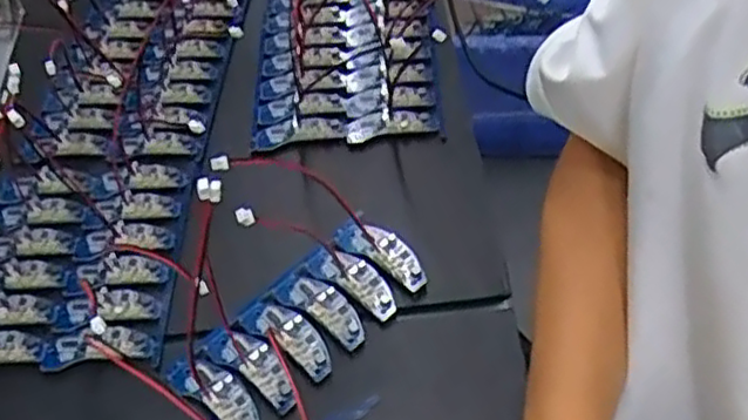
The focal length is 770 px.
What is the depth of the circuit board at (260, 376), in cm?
44.3
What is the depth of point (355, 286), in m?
0.470
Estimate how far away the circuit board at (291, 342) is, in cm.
45.2
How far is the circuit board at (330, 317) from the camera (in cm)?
46.4
